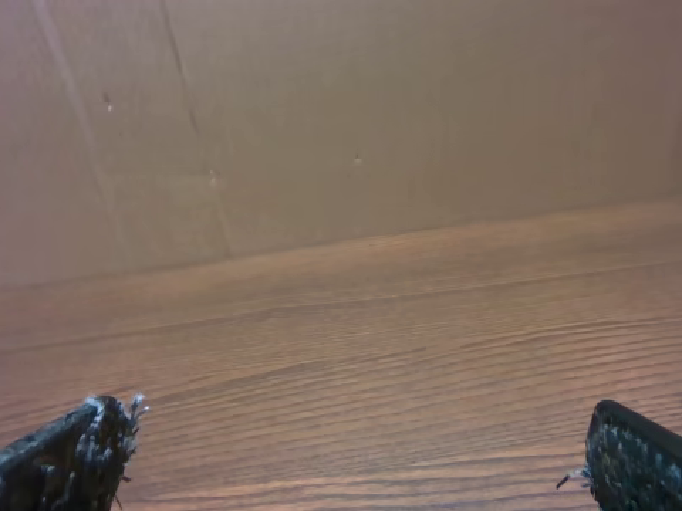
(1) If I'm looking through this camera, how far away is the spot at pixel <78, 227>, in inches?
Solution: about 25.3 inches
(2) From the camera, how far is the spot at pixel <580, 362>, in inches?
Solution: about 13.9 inches
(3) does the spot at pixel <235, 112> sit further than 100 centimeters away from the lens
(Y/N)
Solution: N
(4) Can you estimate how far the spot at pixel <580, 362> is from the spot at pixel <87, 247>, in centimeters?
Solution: about 62.6 centimeters
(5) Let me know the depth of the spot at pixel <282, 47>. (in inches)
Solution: about 21.5 inches
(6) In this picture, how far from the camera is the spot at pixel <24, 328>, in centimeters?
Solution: about 56.5 centimeters
